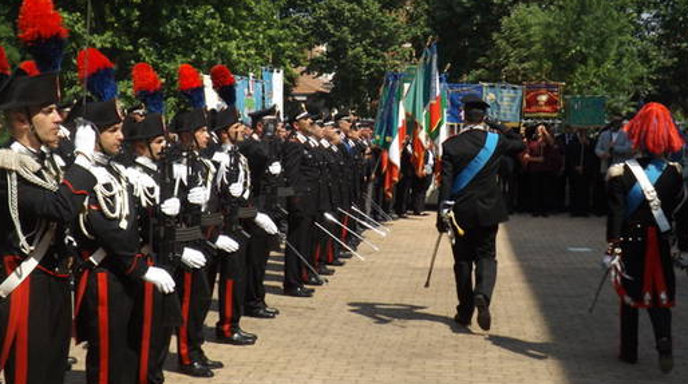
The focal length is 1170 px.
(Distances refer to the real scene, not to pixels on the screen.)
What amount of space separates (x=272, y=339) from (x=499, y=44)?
3739 centimetres

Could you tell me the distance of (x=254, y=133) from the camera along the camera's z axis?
13.5 m

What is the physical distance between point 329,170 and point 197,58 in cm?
1778

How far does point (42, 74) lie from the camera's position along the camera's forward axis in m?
5.29

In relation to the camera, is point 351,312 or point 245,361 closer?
point 245,361

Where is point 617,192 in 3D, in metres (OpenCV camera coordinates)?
(2.05, 0.00, 8.78)

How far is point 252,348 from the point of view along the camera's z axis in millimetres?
9578

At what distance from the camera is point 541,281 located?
551 inches

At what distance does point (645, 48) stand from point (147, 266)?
51.9m

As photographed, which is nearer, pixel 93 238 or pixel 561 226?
pixel 93 238

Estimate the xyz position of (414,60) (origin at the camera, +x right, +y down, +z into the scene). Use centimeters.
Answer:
(345, -644, 5730)

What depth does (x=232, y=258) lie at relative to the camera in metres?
9.25

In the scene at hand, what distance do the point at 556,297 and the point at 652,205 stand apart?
13.6 feet

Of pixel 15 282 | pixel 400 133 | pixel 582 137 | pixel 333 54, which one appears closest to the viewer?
pixel 15 282

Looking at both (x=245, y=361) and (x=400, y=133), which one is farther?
(x=400, y=133)

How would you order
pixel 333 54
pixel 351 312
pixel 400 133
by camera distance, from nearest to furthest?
pixel 351 312
pixel 400 133
pixel 333 54

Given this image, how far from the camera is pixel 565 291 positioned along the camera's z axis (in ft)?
43.1

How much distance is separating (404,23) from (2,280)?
55.4 m

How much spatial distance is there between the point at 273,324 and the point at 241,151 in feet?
5.50

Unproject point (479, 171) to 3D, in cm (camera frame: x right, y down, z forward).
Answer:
(121, -18, 1044)

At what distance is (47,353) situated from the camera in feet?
17.5

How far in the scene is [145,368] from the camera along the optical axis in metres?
7.22

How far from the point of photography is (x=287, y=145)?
12.9 meters
